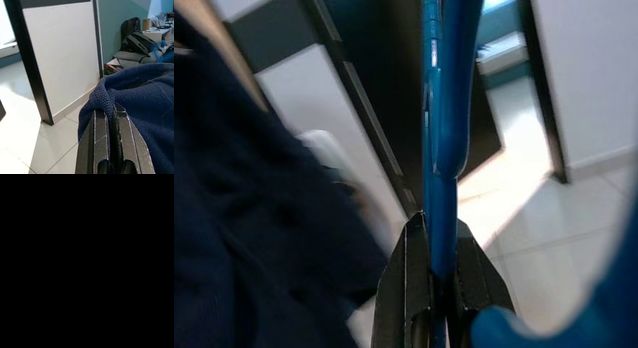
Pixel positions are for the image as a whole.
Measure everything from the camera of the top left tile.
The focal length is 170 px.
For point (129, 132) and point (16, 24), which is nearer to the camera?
point (129, 132)

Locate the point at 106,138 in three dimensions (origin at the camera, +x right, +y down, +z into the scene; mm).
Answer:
(9, 23, 73)

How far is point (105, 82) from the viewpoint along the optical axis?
4.50 inches

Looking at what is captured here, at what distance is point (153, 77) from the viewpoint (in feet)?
0.41

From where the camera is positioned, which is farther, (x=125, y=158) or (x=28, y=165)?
(x=28, y=165)

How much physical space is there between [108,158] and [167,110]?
58 mm

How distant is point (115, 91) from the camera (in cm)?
11.1

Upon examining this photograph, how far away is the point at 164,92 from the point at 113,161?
5.9 cm

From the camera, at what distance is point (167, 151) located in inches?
3.79

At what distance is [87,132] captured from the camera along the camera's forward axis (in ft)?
0.26

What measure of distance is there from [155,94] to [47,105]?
134.3 cm

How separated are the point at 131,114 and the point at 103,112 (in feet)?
0.08

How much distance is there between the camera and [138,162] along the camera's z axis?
0.208 feet

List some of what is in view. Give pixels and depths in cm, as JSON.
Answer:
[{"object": "cloth", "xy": [168, 112], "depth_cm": 10.2}]

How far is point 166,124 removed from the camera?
4.01 inches

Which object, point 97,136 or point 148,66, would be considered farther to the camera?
point 148,66

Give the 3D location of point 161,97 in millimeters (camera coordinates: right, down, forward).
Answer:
(48, 7, 104)

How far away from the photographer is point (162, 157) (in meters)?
0.09
